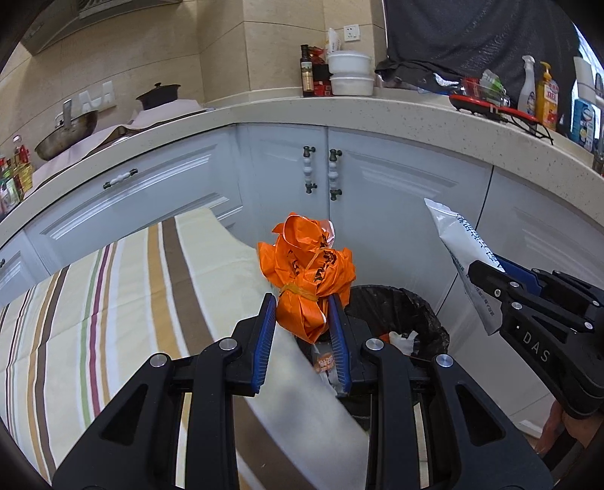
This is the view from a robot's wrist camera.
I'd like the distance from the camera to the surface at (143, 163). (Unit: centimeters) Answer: Approximately 53.3 cm.
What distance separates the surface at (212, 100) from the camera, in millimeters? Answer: It's 957 mm away.
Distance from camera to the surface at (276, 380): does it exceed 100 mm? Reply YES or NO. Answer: YES
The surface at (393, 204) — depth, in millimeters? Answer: The surface at (393, 204) sits about 424 mm away.
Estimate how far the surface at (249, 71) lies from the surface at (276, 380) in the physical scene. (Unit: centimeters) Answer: Straight line: 92.7 cm.
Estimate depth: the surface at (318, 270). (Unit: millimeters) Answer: I'd estimate 124 mm.
